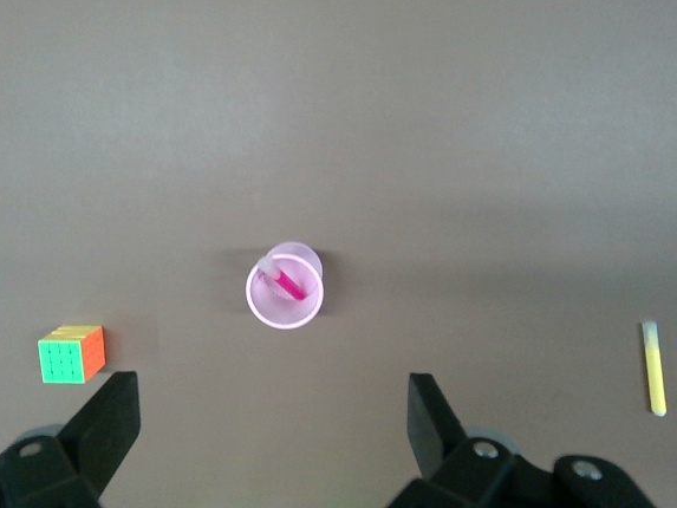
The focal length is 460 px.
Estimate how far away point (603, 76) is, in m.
0.564
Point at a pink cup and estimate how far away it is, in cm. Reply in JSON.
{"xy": [271, 304], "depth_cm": 58.9}
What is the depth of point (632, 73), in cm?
56.1
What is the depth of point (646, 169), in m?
0.575
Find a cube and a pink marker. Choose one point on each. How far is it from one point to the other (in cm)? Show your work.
Cube: at (71, 353), depth ~ 60.6 cm
Pink marker: at (266, 265), depth ~ 54.2 cm
Offset across the image ~ 29.2 cm
Depth offset = 60.6 - 54.2 = 6.4 cm
Distance = sqrt(offset across the image**2 + depth offset**2) = sqrt(29.2**2 + 6.4**2) = 29.9 cm
